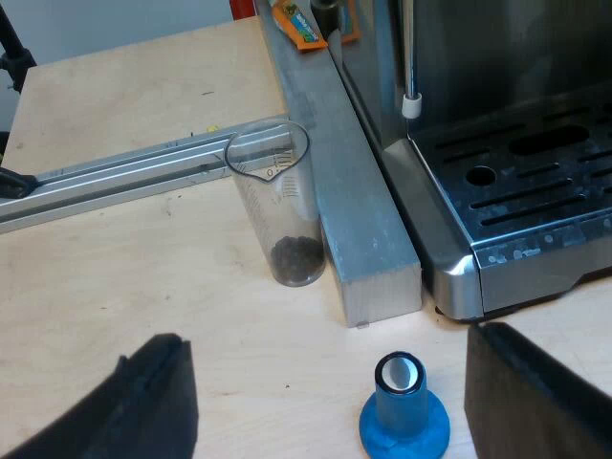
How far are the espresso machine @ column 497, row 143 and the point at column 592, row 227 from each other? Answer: approximately 3.5in
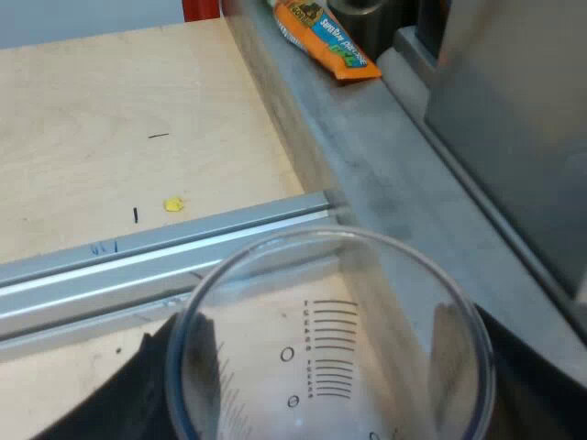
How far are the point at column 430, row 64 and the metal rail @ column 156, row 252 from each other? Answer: approximately 6.1in
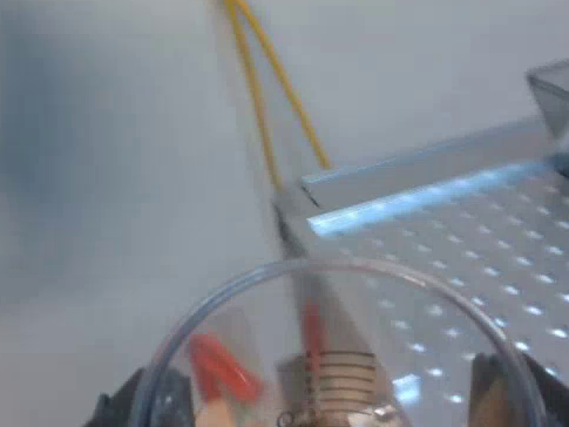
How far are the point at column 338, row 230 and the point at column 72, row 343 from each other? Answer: approximately 38.3in
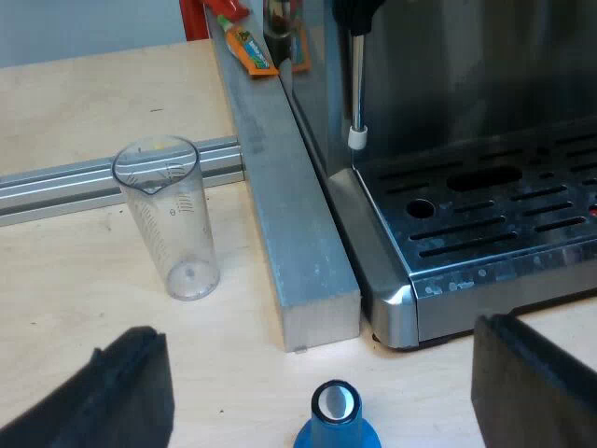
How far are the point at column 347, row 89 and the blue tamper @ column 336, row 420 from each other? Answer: approximately 8.5in
